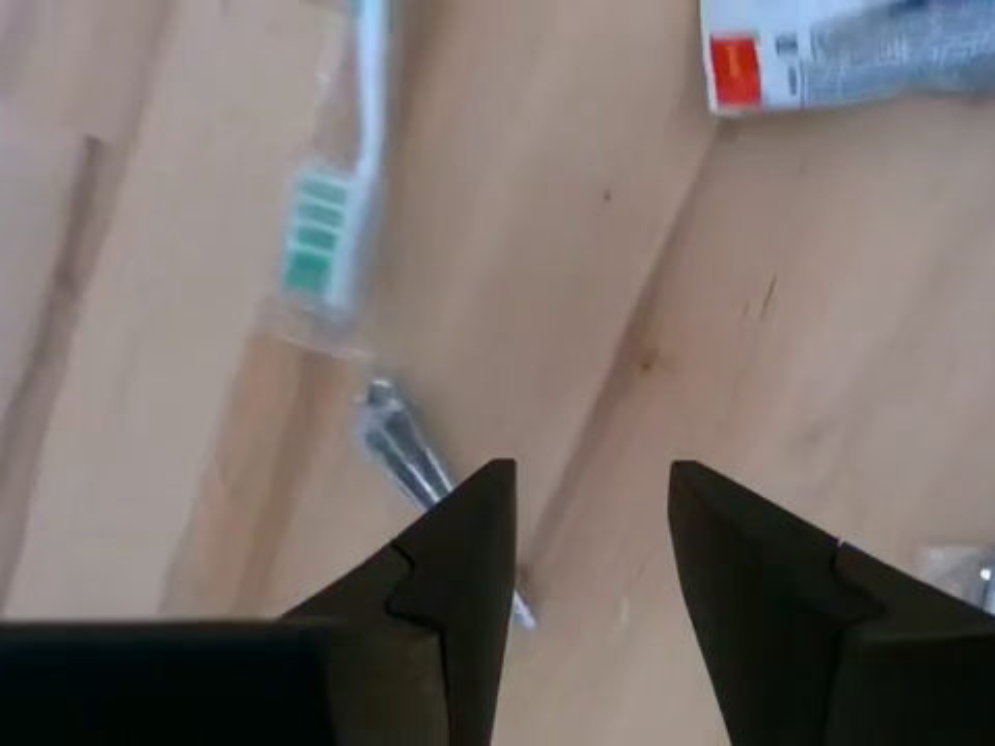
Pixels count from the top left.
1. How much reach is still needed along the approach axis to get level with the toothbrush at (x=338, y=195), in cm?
around 7.1 cm
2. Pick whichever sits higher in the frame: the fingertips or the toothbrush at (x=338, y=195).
the toothbrush at (x=338, y=195)
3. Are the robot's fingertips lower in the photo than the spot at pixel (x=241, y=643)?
no
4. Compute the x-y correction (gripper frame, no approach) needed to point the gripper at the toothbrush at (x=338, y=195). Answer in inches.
left by 2.3 in, up by 1.6 in
